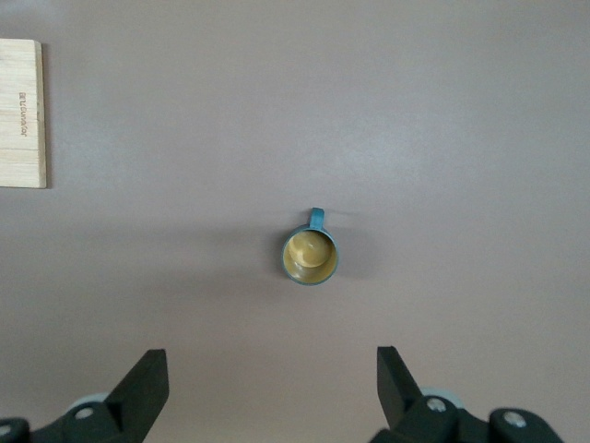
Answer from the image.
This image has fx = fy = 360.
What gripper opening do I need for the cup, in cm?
Something like 8.9 centimeters.
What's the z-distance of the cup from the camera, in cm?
58.9 centimeters, roughly.
